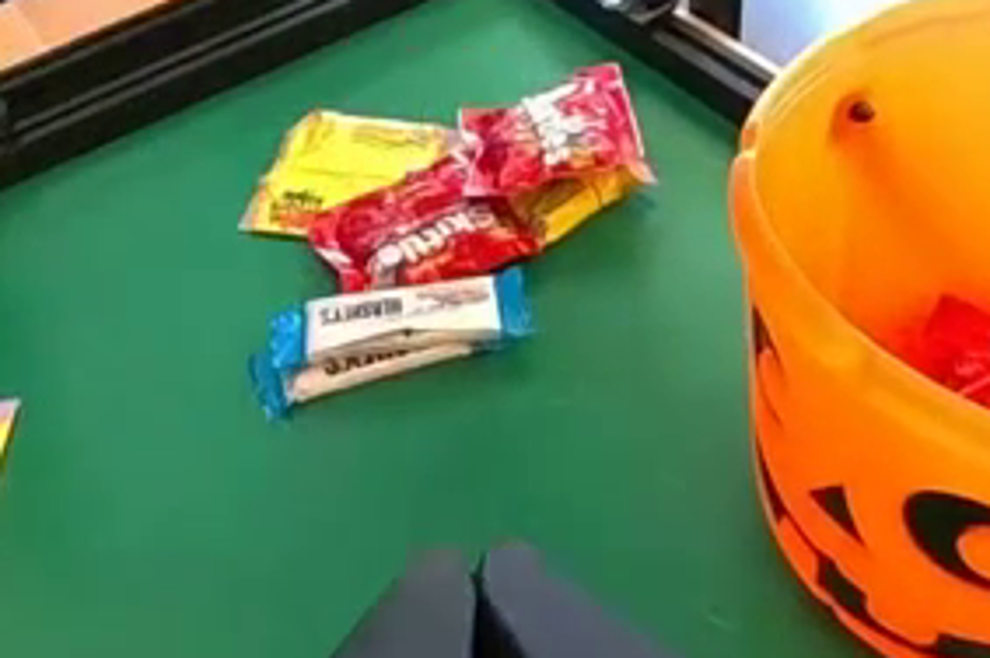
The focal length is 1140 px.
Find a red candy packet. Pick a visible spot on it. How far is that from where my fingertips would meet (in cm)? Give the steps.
Where the fingertips would meet: at (479, 589), depth ≈ 10.9 cm
Red candy packet: at (425, 232), depth ≈ 45.4 cm
Ahead = object depth − fingertip depth = 45.4 − 10.9 = 34.5 cm
Right of the fingertips ≈ 1.2 cm
Down from the fingertips ≈ -8.4 cm
Total distance = √(ahead² + right² + down²) = √(34.5² + 1.2² + (-8.4)²) = 35.5 cm
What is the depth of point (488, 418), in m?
0.405
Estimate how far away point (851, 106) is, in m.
0.308
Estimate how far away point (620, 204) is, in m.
0.468
